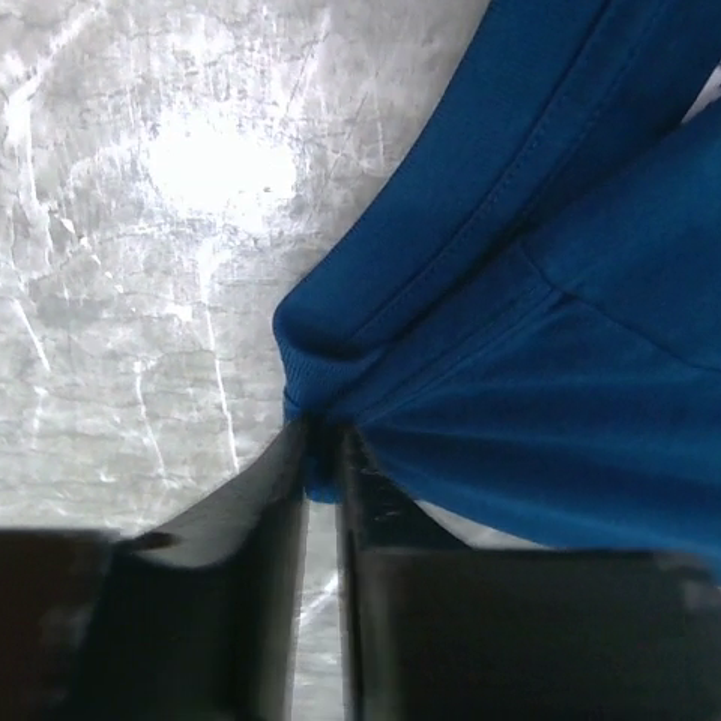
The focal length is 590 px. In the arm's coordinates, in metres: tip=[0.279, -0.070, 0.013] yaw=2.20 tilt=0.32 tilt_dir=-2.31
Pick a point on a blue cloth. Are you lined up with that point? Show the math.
Blue cloth: pixel (567, 329)
Where the gripper would land: (323, 434)
Error right in the image ≈ 0.054 m
Error up in the image ≈ 0.032 m
Image right, in the arm's axes = (cos(yaw), sin(yaw)) = (cos(2.20), sin(2.20)) = (-0.589, 0.808)
Image up, in the arm's axes = (-sin(yaw), cos(yaw)) = (-0.808, -0.589)
Move = error right × image right + error up × image up = 0.054 × (-0.589, 0.808) + 0.032 × (-0.808, -0.589) = (-0.058, 0.025) m
New position = tip + move = (0.279, -0.070) + (-0.058, 0.025) = (0.221, -0.045) m
Distance to move = √((-0.058)² + 0.025²) = 0.063 m
Lined up (within 0.02 m)? 0.063 ≥ 0.02, so no
